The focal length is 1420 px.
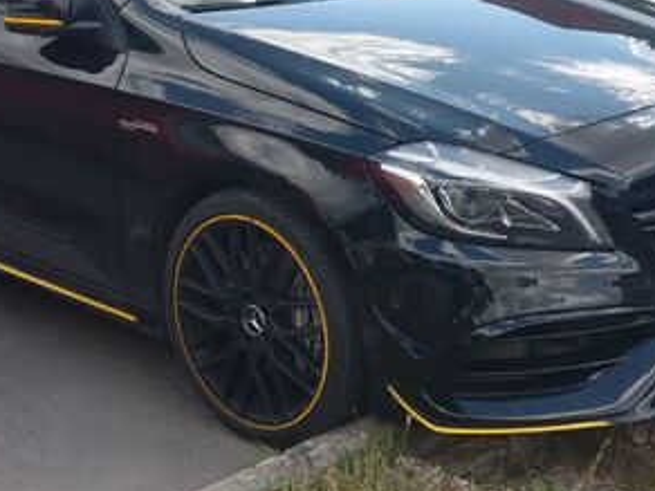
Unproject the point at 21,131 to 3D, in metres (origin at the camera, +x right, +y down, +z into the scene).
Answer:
(-0.93, -0.35, 4.41)

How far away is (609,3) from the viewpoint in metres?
4.61

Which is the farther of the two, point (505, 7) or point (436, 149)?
point (505, 7)

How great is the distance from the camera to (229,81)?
386cm

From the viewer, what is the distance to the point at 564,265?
3410 millimetres

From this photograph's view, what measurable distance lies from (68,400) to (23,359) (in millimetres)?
379

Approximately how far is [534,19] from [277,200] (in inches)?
44.4

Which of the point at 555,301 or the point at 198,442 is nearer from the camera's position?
the point at 555,301

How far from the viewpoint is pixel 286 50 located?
3875 millimetres

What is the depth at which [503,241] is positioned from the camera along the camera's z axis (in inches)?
135

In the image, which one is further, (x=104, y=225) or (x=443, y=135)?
(x=104, y=225)

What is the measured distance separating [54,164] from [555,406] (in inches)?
68.6

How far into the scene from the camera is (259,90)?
12.4 feet

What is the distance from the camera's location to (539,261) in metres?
3.41

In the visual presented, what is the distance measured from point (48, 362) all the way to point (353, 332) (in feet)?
4.73

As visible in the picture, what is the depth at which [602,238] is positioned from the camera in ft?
11.3

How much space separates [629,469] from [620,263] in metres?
0.67

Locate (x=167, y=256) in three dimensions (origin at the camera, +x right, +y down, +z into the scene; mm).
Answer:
(-450, 30, 4048)

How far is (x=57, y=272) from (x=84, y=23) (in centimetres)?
80

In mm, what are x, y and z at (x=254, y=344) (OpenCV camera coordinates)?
(-195, 266, 3883)

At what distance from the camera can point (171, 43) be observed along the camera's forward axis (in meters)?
4.02
